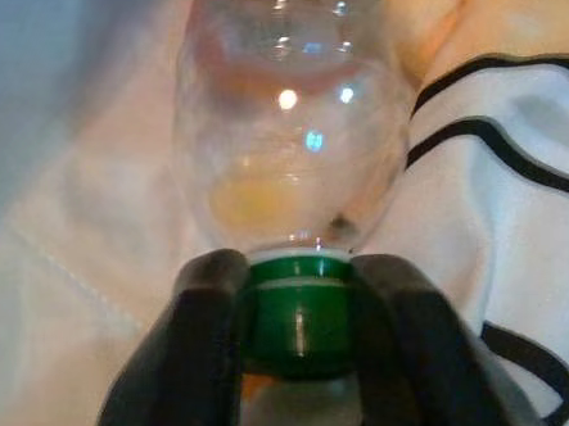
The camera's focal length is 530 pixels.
Please identify which of the spot at pixel 383,288 and the spot at pixel 231,90 is nearest the camera.
spot at pixel 383,288
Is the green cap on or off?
It's on
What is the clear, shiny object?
It is a clear plastic bottle.
Based on this photo, what's the distance between the spot at pixel 402,48 and the bottle near 294,110, in meters? A rough figure will do. Just the number.
0.05
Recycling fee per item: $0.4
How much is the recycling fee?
$0.4 per item
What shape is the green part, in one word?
Cylindrical
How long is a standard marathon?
A marathon is about 42.2 kilometres long.
